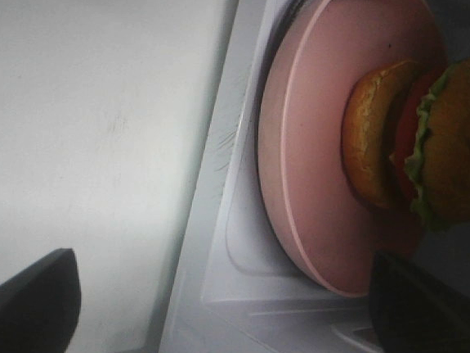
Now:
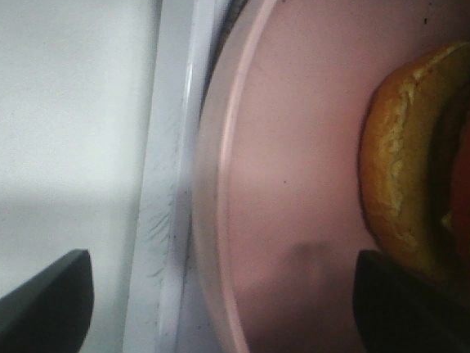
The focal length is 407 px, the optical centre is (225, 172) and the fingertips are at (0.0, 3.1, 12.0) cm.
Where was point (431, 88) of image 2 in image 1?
[389, 82]
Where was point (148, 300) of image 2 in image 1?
[214, 184]
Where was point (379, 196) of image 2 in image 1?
[354, 143]
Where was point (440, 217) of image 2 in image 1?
[388, 155]
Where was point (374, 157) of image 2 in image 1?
[353, 118]
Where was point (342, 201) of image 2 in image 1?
[330, 145]
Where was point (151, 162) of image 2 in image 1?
[222, 103]
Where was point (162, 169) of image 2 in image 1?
[230, 107]
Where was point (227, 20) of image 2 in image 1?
[287, 15]
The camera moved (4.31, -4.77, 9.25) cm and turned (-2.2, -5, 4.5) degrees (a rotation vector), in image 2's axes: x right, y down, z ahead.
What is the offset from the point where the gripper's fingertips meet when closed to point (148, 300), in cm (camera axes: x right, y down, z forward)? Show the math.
In image 1: (214, 184)
Lens distortion: small
Without the rotation = (214, 184) rotated by (2.2, 5, -4.5) degrees = (250, 168)
Disparity in y = 168 - 300 = -132 px
Pixels from centre = 168 - 172 = -4 px
Depth = (focal length * move down - pixels from centre * move ahead) / disparity = (407 * (-4.77) - (-4) * 9.25) / (-132) = (-1941.39 - (-37)) / (-132) = -1904.39 / (-132) = 14.4 cm
Right of the camera = (x - centre x) * depth / focal length = (148 - 225) * 14.4 / 407 = -2.7 cm
Down from the camera = (y - centre y) * depth / focal length = (300 - 172) * 14.4 / 407 = 4.5 cm
From the fingertips = (right, down, depth) - fingertips = (-2.7, 4.5, 14.4) - (0.0, 3.1, 12.0) = (-2.7, 1.4, 2.4) cm
Between the fingers? no
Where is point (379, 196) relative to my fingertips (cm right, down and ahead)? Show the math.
In image 1: (354, 143)
Lens distortion: small
Without the rotation = (354, 143) rotated by (2.2, 5, -4.5) degrees = (391, 114)
Disparity in y = 114 - 196 = -82 px
Pixels from centre = 114 - 172 = -58 px
Depth = (focal length * move down - pixels from centre * move ahead) / disparity = (407 * (-4.77) - (-58) * 9.25) / (-82) = (-1941.39 - (-536.5)) / (-82) = -1404.89 / (-82) = 17.1 cm
Right of the camera = (x - centre x) * depth / focal length = (379 - 225) * 17.1 / 407 = 6.5 cm
Down from the camera = (y - centre y) * depth / focal length = (196 - 172) * 17.1 / 407 = 1.0 cm
From the fingertips = (right, down, depth) - fingertips = (6.5, 1.0, 17.1) - (0.0, 3.1, 12.0) = (6.5, -2.1, 5.1) cm
Between the fingers? no
